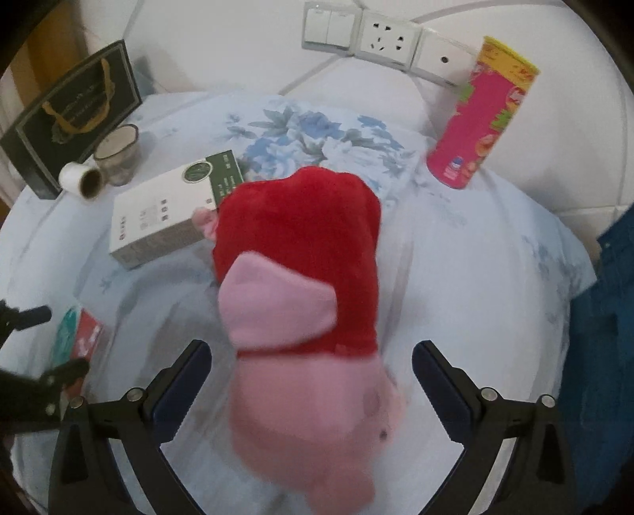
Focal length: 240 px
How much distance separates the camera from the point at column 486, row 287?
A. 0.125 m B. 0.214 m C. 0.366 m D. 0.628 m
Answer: B. 0.214 m
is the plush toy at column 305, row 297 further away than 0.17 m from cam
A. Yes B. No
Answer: B. No
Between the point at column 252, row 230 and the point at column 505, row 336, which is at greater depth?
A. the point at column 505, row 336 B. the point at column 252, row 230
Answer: A. the point at column 505, row 336
